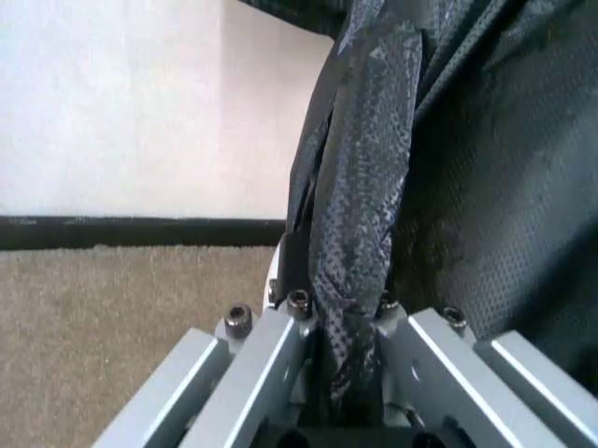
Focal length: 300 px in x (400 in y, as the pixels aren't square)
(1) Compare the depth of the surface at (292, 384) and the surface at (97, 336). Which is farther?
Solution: The surface at (97, 336).
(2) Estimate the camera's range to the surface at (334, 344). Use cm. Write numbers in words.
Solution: Nine centimetres.
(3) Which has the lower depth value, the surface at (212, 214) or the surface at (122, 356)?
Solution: The surface at (122, 356).
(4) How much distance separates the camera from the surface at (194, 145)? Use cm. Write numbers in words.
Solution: Forty-three centimetres.
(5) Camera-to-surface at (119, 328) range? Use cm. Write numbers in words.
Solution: Forty-four centimetres.
